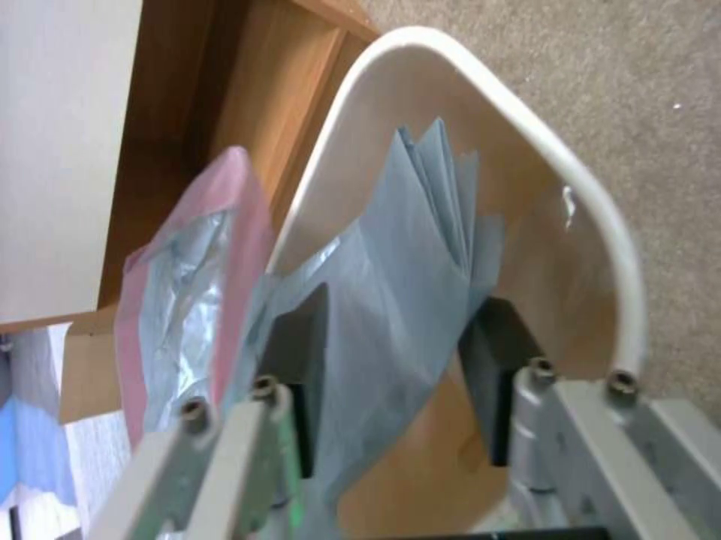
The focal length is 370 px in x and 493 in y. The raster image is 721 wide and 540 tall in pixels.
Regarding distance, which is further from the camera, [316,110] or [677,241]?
[316,110]

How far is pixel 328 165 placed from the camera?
0.723 ft

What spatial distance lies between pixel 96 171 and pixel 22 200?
0.066 m

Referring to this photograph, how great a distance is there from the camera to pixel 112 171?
1.301 ft

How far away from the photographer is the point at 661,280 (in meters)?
0.305

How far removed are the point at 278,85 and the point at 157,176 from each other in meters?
0.318

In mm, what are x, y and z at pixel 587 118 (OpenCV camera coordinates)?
(207, -103, 335)

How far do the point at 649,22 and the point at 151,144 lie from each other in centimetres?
78.6

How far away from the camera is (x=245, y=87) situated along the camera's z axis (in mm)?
591

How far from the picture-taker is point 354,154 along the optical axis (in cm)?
22.4

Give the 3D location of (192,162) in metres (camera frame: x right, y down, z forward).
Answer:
(-0.339, -0.157, 0.724)

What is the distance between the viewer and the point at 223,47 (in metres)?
0.632

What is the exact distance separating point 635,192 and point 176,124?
76.1 cm

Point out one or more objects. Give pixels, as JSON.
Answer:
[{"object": "bag", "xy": [405, 247]}]

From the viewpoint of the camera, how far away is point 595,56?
32.9 cm

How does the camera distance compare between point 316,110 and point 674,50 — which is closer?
point 674,50

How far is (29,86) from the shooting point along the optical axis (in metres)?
0.312

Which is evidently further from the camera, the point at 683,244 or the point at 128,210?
the point at 128,210
